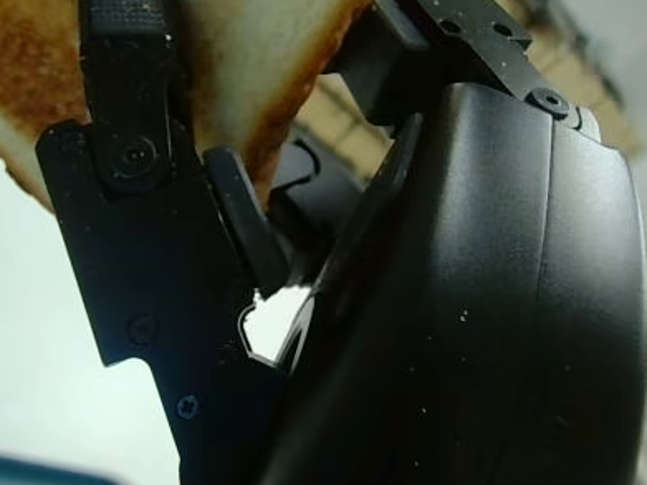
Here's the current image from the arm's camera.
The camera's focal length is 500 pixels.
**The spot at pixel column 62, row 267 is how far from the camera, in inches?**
15.0 inches

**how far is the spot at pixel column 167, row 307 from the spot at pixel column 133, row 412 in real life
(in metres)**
0.326 metres

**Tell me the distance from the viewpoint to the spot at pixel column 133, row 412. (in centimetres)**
35.6 centimetres

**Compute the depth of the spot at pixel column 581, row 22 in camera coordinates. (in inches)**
114.5 inches

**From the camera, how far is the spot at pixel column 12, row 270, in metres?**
0.347 metres

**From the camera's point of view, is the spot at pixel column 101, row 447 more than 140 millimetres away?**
yes

